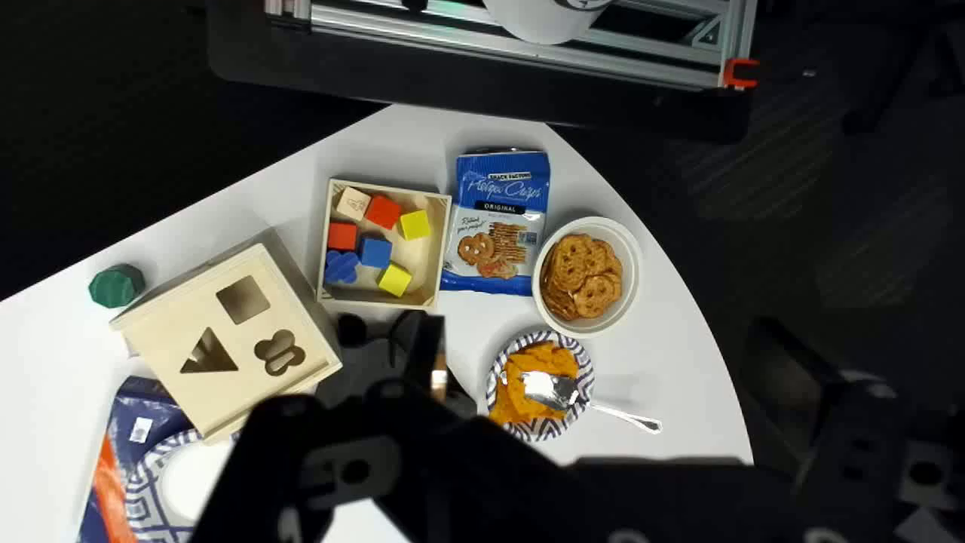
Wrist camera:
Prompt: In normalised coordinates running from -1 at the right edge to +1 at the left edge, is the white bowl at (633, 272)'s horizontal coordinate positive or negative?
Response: negative

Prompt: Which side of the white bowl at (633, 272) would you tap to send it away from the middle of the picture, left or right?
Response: left

